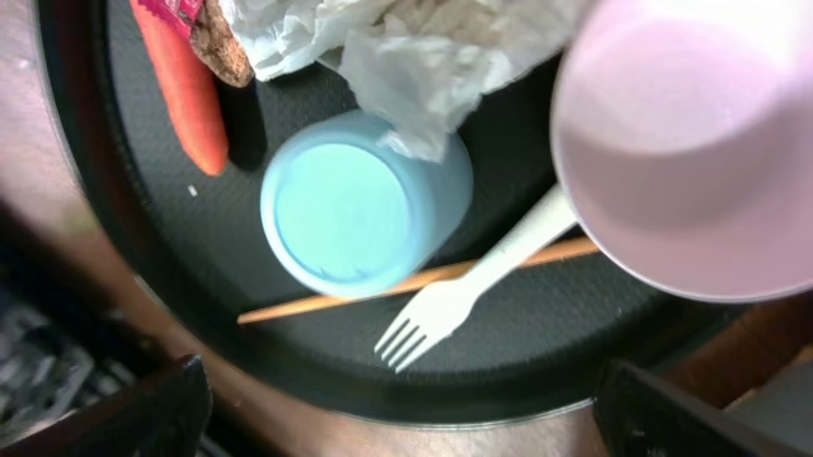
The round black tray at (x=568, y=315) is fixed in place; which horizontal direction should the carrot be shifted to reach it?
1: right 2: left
1
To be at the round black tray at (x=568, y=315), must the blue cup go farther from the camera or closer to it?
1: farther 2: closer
1
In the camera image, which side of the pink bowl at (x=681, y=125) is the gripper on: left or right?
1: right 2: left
2
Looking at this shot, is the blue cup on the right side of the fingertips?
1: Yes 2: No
2
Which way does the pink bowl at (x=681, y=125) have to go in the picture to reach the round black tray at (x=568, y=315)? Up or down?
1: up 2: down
2
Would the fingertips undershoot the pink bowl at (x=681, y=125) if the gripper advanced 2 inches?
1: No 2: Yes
2
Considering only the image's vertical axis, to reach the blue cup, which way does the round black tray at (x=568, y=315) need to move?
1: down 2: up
2
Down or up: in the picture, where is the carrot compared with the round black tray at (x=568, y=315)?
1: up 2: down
1
